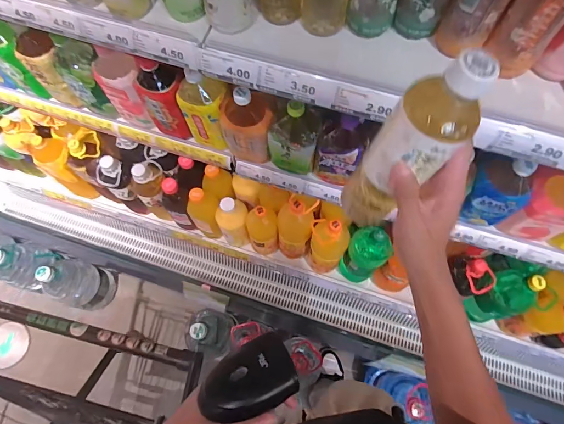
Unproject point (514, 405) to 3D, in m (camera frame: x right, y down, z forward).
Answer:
(0.846, 0.702, 1.320)

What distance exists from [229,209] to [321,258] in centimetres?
27.8

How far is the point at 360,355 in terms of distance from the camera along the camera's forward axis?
1323 mm

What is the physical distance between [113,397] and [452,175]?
4.748 ft

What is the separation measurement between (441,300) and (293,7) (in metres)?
0.429

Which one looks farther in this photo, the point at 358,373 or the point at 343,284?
the point at 358,373

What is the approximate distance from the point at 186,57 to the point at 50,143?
668 mm

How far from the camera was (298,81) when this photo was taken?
0.506 metres

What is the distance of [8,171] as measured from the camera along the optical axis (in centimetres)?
121.7

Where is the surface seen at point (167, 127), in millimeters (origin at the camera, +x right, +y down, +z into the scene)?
(-252, -184, 795)

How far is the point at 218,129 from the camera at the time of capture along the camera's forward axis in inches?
28.96

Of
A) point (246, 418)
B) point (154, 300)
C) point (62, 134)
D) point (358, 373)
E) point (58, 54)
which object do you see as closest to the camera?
point (246, 418)

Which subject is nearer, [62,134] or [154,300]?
[62,134]

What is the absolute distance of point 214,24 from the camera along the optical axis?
0.517 metres

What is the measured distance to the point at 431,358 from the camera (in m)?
0.395

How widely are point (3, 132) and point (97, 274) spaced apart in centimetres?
60.0

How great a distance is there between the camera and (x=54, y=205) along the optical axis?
1.272 meters

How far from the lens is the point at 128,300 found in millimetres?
1467

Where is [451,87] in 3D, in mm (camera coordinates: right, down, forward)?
(119, -87, 254)

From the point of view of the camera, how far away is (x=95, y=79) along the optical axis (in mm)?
723

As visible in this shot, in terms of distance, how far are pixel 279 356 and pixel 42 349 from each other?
1412 millimetres

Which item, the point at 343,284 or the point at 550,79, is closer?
the point at 550,79

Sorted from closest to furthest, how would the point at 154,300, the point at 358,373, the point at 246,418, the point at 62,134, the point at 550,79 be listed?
the point at 246,418, the point at 550,79, the point at 62,134, the point at 358,373, the point at 154,300
